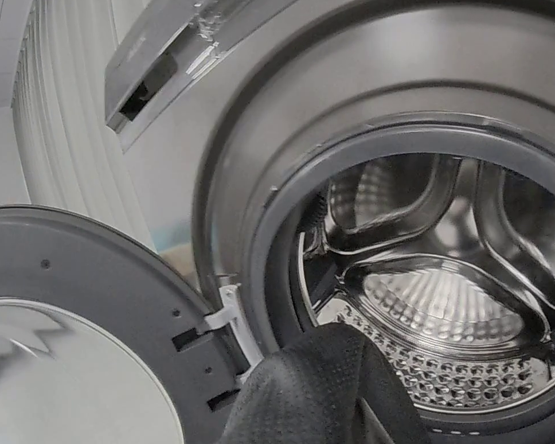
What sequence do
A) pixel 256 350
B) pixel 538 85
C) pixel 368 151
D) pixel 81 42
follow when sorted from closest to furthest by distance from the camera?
pixel 538 85, pixel 368 151, pixel 256 350, pixel 81 42

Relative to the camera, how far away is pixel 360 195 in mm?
516

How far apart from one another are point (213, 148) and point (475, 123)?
0.645 ft

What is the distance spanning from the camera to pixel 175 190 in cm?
30.0

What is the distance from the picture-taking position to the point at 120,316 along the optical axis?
0.831ft

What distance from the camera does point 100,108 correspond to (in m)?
1.27

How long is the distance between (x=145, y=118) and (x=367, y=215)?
38.0 centimetres

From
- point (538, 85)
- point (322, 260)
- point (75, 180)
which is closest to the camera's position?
point (538, 85)

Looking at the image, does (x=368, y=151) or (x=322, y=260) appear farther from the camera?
(x=322, y=260)

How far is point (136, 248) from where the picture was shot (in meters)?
0.28

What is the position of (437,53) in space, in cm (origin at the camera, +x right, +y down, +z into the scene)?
(8.3, -9.2, 13.3)

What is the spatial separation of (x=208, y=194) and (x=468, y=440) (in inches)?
14.12

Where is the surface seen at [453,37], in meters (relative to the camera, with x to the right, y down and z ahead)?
(0.089, -0.099, 0.124)

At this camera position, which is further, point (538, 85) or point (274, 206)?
point (274, 206)

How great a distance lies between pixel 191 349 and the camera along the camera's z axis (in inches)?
10.68

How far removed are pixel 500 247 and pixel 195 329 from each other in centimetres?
42.0

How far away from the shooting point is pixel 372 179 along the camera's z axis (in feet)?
1.62

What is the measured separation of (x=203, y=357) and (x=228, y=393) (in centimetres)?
5.5

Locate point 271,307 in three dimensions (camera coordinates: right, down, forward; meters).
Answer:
(-0.007, 0.082, 0.282)

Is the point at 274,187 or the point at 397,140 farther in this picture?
the point at 274,187

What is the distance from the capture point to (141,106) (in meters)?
0.30

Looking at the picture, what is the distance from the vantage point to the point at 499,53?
0.372 ft

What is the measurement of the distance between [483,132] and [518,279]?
369 mm
